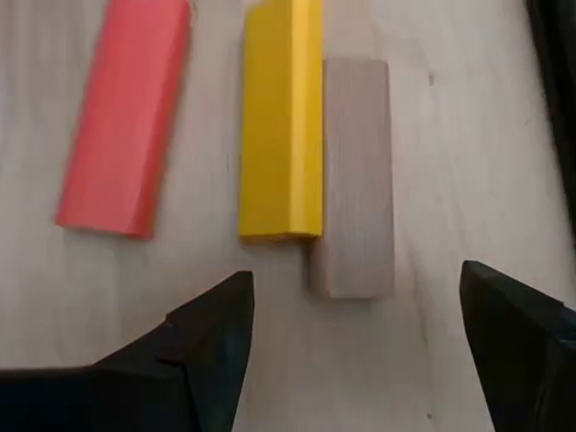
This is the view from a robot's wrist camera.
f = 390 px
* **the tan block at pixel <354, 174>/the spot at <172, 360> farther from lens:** tan block at pixel <354, 174>
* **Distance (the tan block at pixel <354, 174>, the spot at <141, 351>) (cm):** 7.1
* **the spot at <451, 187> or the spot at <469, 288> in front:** spot at <469, 288>
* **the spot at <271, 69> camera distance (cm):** 10.8
